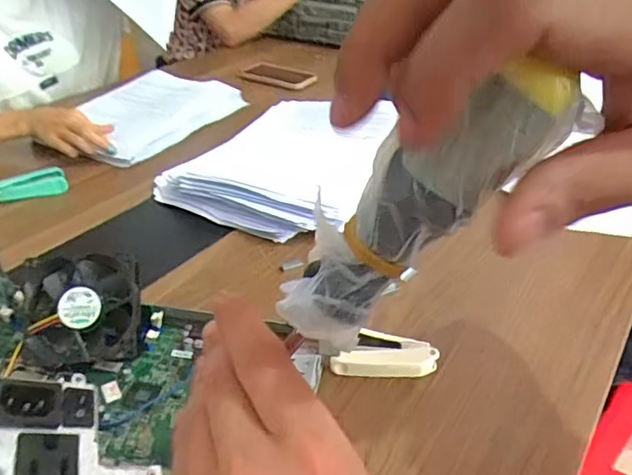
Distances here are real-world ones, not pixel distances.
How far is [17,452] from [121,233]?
452 millimetres

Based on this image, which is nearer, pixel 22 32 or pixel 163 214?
pixel 163 214

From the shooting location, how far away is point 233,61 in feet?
3.965

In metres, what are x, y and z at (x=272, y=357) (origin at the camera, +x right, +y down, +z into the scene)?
(-0.015, 0.042, 0.189)

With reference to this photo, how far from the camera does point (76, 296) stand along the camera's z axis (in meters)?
0.446

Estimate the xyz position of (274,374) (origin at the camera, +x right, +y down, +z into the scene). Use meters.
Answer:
(-0.014, 0.047, 0.185)

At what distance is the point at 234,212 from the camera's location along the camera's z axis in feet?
2.063

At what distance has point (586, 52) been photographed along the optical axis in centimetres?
12.5

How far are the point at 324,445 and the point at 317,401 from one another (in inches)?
0.61

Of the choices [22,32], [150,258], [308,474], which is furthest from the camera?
[22,32]

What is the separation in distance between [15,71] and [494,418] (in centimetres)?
85.5

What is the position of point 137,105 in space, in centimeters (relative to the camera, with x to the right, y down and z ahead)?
(-28.3, -21.0, 85.1)

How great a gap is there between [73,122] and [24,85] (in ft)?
0.744

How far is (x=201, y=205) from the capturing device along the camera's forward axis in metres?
0.649

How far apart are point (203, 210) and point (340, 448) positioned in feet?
1.671

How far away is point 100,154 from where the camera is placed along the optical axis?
73.5cm

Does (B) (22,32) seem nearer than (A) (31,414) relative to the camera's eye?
No

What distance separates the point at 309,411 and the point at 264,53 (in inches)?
44.37

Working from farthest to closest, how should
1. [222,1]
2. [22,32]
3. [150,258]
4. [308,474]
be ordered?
[222,1] > [22,32] > [150,258] > [308,474]

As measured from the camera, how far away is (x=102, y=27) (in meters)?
0.945

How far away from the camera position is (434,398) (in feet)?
1.477

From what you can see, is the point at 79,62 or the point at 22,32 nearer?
the point at 22,32

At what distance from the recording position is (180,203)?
0.663 metres
